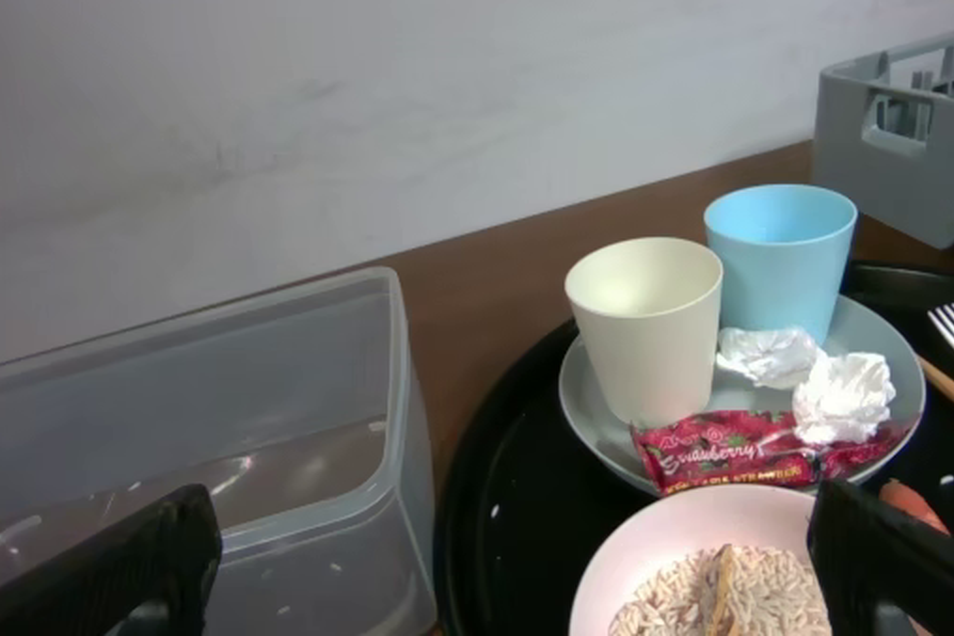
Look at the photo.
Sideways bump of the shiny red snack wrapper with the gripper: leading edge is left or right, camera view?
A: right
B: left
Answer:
A: right
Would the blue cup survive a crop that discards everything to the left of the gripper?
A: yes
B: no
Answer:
A: yes
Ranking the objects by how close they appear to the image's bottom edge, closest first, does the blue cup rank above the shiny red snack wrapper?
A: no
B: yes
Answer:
A: no
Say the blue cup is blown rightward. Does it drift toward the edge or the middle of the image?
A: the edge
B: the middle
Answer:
A: the edge
